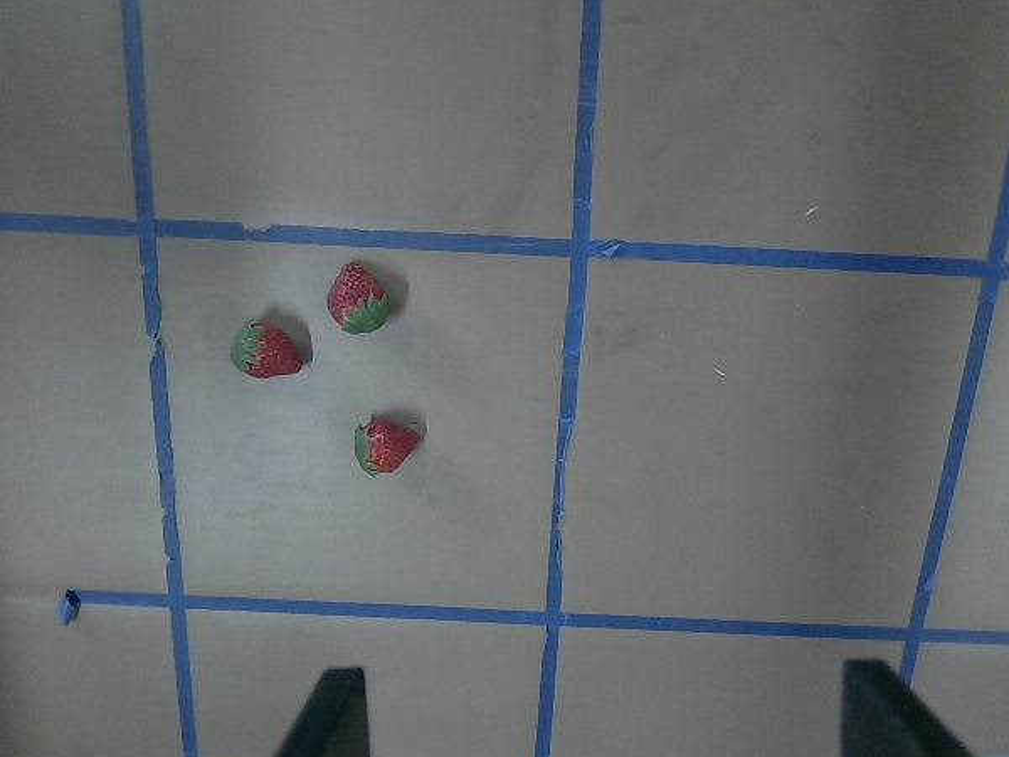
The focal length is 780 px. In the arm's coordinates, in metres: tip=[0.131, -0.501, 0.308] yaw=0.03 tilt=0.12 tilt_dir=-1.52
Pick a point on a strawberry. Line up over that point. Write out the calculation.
Strawberry: pixel (357, 296)
Going straight down, the gripper lands at: (563, 385)
Gap right in the picture ≈ -0.110 m
Gap up in the picture ≈ 0.058 m
Picture right, in the arm's axes = (cos(yaw), sin(yaw)) = (cos(0.03), sin(0.03)) = (1.000, 0.030)
Picture up, in the arm's axes = (-sin(yaw), cos(yaw)) = (-0.030, 1.000)
Move = gap right × picture right + gap up × picture up = -0.110 × (1.000, 0.030) + 0.058 × (-0.030, 1.000) = (-0.112, 0.055) m
New position = tip + move = (0.131, -0.501) + (-0.112, 0.055) = (0.019, -0.446) m
Length of the move = √((-0.112)² + 0.055²) = 0.125 m
Lined up to begin with (within 0.02 m)? 0.125 ≥ 0.02, so no
